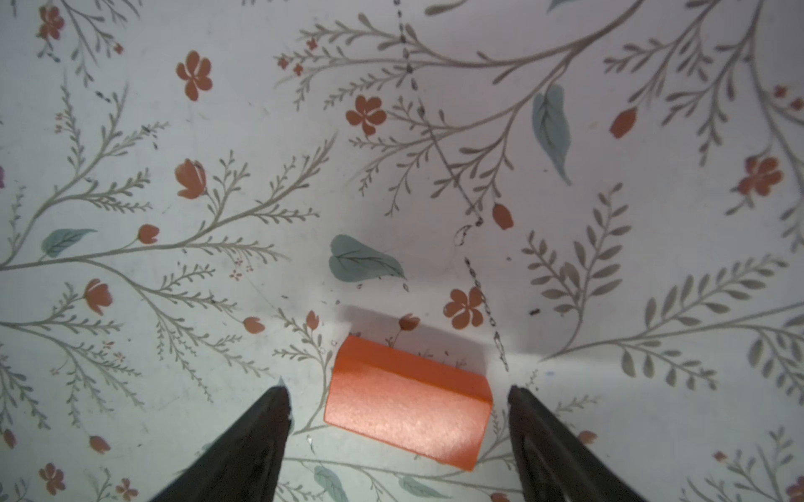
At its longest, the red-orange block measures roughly 6.0 centimeters.
